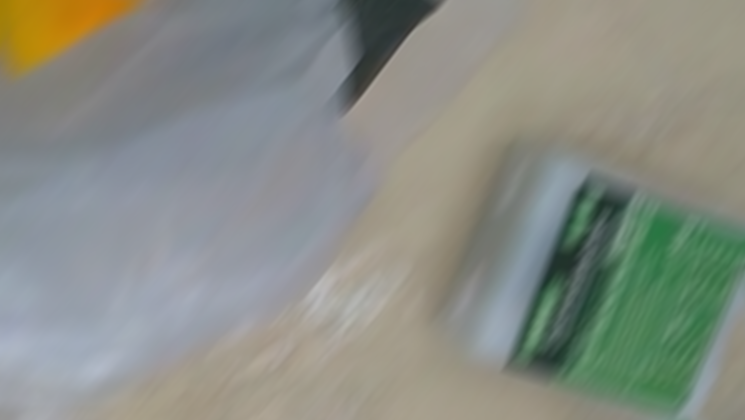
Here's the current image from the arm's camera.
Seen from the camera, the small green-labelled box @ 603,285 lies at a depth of 37.4 cm.
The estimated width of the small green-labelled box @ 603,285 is 10.7 cm.
